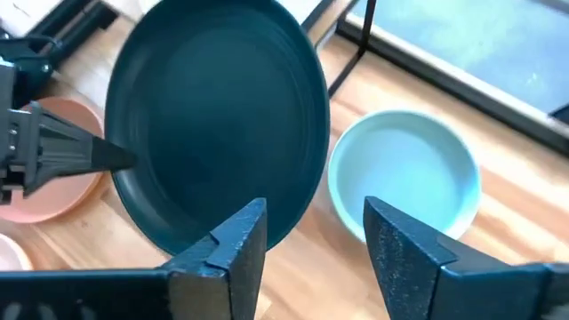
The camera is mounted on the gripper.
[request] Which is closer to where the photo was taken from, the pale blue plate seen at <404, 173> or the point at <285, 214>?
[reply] The point at <285, 214>
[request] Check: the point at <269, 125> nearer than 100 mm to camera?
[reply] No
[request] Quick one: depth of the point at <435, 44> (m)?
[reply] Around 1.400 m
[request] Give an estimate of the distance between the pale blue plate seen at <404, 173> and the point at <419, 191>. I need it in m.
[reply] Around 0.029 m
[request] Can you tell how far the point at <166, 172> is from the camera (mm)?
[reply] Around 255 mm
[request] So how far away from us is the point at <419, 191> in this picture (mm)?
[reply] Around 375 mm
